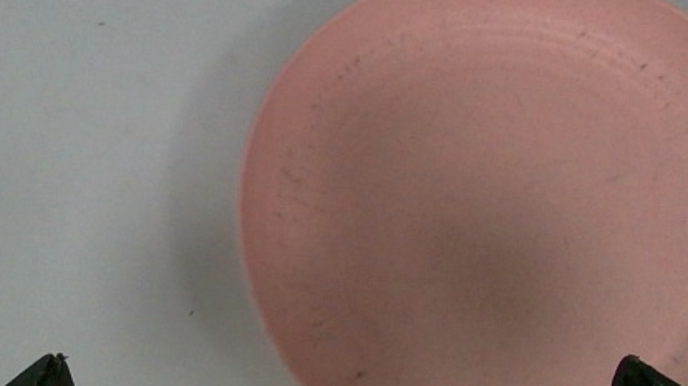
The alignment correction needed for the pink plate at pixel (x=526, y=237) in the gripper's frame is 10 cm to the right and 7 cm down.
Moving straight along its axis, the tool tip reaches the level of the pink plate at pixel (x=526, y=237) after 15 cm.
